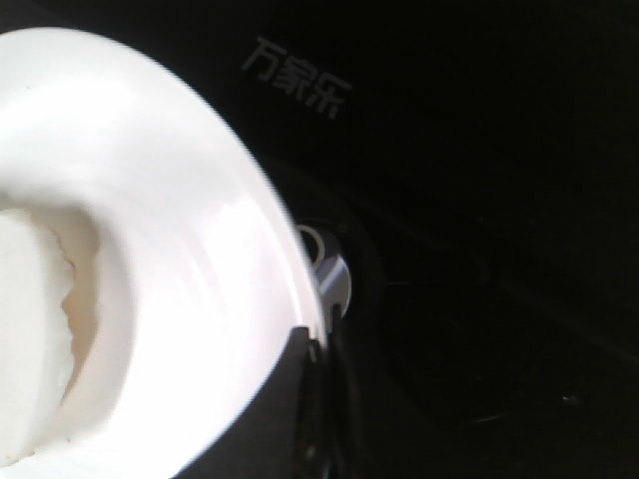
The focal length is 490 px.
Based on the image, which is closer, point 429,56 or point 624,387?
point 624,387

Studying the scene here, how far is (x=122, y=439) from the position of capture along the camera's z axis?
15.9 centimetres

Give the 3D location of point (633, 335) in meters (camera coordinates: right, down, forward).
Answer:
(0.103, 0.035, 0.160)

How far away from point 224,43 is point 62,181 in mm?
86

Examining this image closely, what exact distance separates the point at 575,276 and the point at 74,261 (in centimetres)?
16.8

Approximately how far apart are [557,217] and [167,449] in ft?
0.485

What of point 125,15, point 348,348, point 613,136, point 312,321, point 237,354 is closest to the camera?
point 348,348

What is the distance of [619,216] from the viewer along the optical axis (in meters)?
0.165

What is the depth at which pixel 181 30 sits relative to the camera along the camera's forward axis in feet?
0.689

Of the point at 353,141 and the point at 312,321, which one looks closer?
the point at 312,321

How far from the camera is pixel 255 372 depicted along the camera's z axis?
5.53 inches

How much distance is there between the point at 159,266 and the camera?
15.8 centimetres

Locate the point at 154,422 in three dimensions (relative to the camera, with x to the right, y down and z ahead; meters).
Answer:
(-0.051, 0.062, 0.157)

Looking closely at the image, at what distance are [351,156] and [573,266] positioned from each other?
3.37 inches

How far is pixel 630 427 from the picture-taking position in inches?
6.22

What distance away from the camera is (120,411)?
161 mm

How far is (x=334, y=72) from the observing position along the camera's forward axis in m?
0.191

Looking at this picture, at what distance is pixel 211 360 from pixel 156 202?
0.052 meters

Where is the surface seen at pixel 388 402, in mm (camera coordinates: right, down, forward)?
(11, 26, 73)

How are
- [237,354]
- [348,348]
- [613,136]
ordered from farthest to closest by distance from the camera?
[613,136] → [237,354] → [348,348]

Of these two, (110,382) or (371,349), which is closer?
(371,349)

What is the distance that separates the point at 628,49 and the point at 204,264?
0.158m

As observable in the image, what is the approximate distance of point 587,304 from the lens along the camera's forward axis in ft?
0.539
